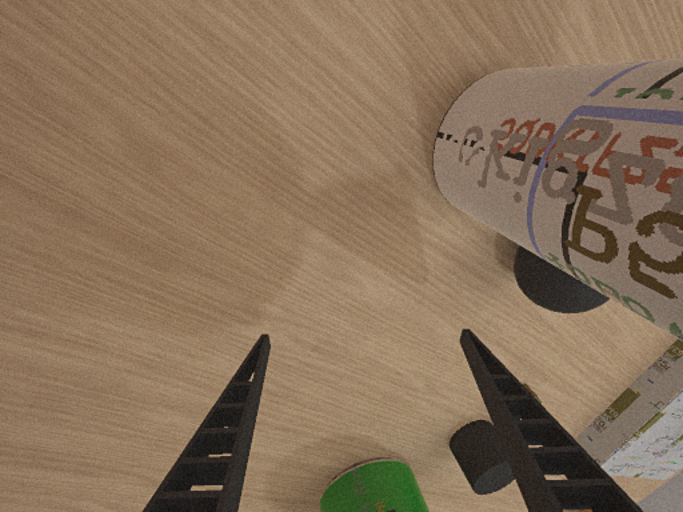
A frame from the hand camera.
**How far does the cap sit to either side of the jaws? In inches, please. Return JSON. Count right as positive.**
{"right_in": 3}

**Do I correct left or right to get aligned with the can at (579, 174)? Return JSON.**
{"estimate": "right"}

**Estimate the distance from the camera to the cap. In inches, please. Return JSON.**
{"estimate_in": 8}

